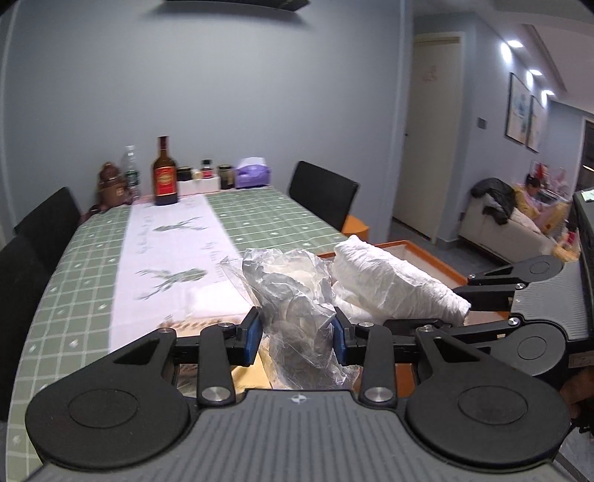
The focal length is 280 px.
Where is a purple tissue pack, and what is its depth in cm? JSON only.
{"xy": [256, 174], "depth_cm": 114.5}
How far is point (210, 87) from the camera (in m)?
0.97
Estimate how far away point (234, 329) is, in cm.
11.0
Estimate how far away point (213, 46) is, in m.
0.89
